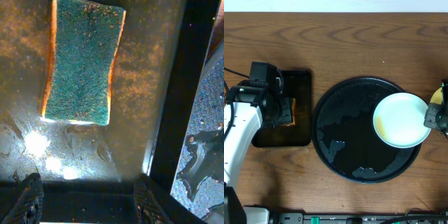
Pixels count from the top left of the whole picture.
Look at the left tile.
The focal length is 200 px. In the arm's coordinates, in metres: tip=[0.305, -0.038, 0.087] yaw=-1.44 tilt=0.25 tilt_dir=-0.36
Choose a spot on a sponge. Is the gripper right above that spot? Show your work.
Sponge: pixel (84, 62)
Spot straight below the gripper: (75, 124)
Gap right in the image ≈ 0.004 m
Gap up in the image ≈ 0.056 m
Image right, in the arm's axes = (cos(yaw), sin(yaw)) = (cos(-1.44), sin(-1.44)) = (0.130, -0.991)
Image up, in the arm's axes = (-sin(yaw), cos(yaw)) = (0.991, 0.130)
Move = gap right × image right + gap up × image up = 0.004 × (0.130, -0.991) + 0.056 × (0.991, 0.130) = (0.056, 0.003) m
Target = tip + move = (0.305, -0.038) + (0.056, 0.003) = (0.361, -0.035) m
Length of the move = √(0.056² + 0.003²) = 0.056 m
Lined up (within 0.02 m)? 0.056 ≥ 0.02, so no
